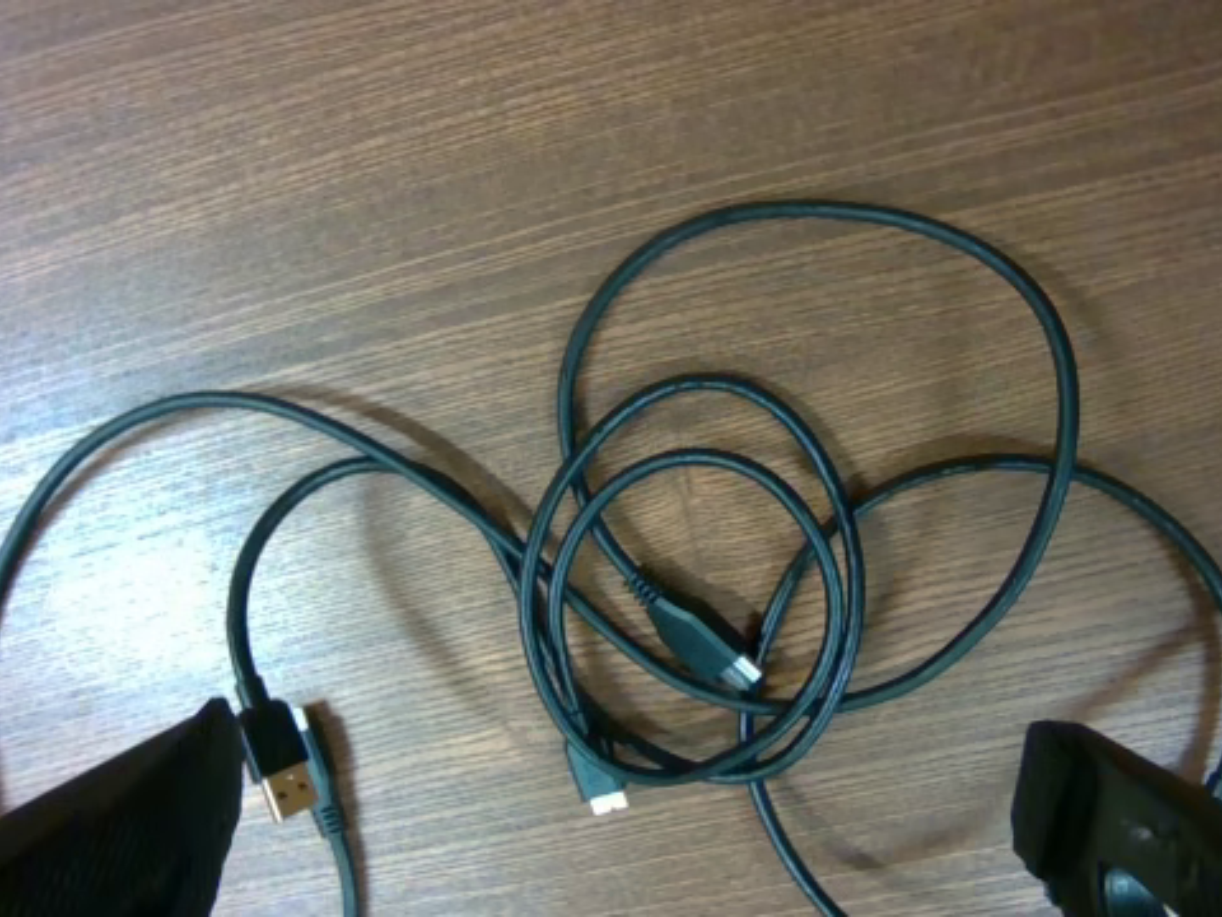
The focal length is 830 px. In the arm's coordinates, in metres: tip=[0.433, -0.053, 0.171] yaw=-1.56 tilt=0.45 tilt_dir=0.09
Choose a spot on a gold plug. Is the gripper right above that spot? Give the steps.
Gold plug: at (281, 755)
Where the gripper would land: (662, 571)
Gap right in the image ≈ -0.126 m
Gap up in the image ≈ -0.063 m
Image right, in the arm's axes = (cos(yaw), sin(yaw)) = (cos(-1.56), sin(-1.56)) = (0.011, -1.000)
Image up, in the arm's axes = (-sin(yaw), cos(yaw)) = (1.000, 0.011)
Move = gap right × image right + gap up × image up = -0.126 × (0.011, -1.000) + (-0.063) × (1.000, 0.011) = (-0.064, 0.125) m
New position = tip + move = (0.433, -0.053) + (-0.064, 0.125) = (0.369, 0.072) m
Length of the move = √((-0.064)² + 0.125²) = 0.140 m
Lined up (within 0.02 m)? 0.140 ≥ 0.02, so no
